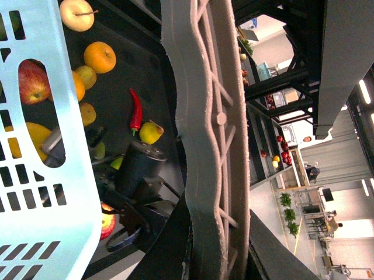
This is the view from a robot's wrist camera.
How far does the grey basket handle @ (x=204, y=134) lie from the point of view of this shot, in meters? 0.07 m
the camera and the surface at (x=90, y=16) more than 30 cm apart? yes
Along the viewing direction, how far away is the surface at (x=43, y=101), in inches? 19 in
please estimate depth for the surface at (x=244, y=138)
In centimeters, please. 7 cm
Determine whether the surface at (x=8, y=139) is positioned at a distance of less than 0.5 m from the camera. yes
